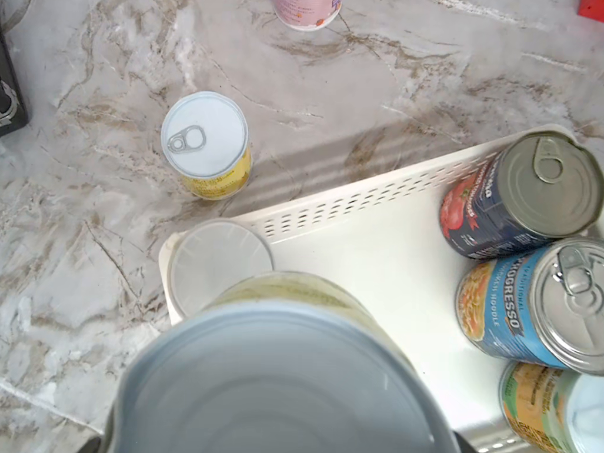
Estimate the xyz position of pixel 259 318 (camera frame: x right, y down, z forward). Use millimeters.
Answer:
(-8, 16, 75)

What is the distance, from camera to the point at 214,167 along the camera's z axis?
0.33 m

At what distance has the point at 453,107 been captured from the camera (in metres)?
0.42

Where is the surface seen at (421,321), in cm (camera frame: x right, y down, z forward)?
(10.9, 8.3, 37.4)

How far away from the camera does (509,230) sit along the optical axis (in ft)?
0.99

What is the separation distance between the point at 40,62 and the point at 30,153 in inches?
3.80

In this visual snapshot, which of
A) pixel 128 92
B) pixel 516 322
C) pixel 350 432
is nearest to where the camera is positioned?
pixel 350 432

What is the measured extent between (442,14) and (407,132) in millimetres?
135

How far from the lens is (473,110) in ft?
1.39

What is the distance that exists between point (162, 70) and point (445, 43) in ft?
0.99

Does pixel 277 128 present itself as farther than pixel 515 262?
Yes

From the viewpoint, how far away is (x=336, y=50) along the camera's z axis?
0.43 metres

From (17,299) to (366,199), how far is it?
33.6cm

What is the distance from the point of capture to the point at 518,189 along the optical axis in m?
0.29

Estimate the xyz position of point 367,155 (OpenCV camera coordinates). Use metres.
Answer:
(0.064, -0.067, 0.406)

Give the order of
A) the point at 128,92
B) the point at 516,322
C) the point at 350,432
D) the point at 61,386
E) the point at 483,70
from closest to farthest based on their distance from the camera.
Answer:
the point at 350,432, the point at 516,322, the point at 61,386, the point at 128,92, the point at 483,70

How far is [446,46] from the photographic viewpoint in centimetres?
43.5

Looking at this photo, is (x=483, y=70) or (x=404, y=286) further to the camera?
(x=483, y=70)

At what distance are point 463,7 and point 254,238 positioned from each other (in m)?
0.37

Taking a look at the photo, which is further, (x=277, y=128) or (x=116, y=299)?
(x=277, y=128)

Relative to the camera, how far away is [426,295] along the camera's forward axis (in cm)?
37.9

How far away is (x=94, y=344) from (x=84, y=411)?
5.5cm

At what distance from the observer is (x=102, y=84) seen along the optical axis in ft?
1.32
